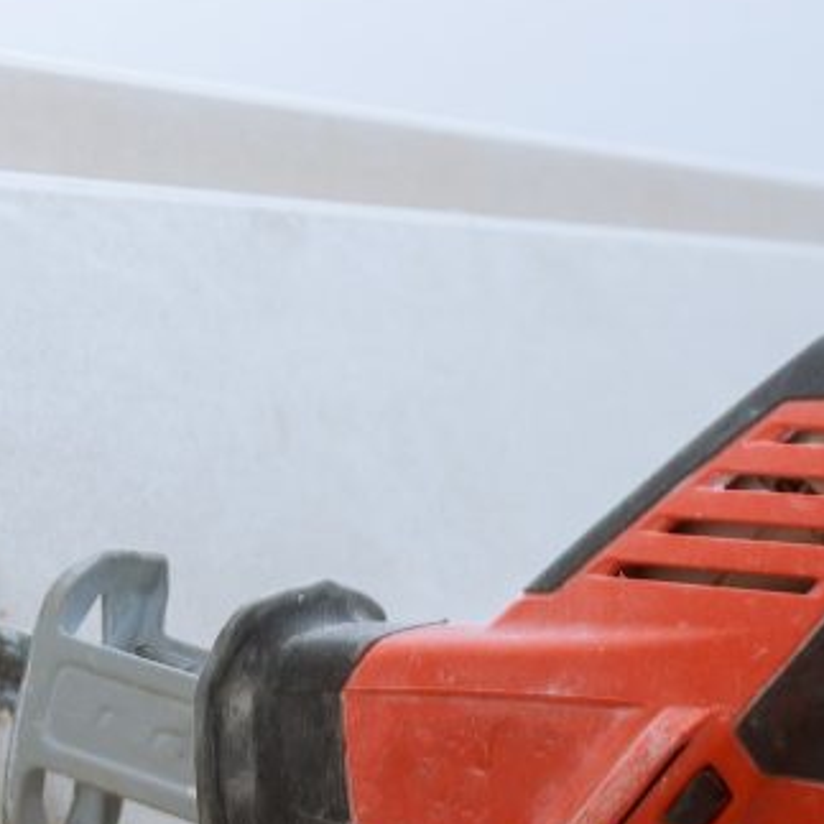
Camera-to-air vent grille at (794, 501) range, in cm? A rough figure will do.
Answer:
38 centimetres.
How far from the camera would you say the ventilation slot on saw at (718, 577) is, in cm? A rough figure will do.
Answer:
39 centimetres.
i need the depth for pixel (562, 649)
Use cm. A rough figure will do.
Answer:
39 centimetres.
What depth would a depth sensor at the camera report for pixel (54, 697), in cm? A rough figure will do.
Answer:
43 centimetres.
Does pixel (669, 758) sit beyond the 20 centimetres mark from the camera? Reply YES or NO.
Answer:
YES.
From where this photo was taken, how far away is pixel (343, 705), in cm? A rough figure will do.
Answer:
40 centimetres.
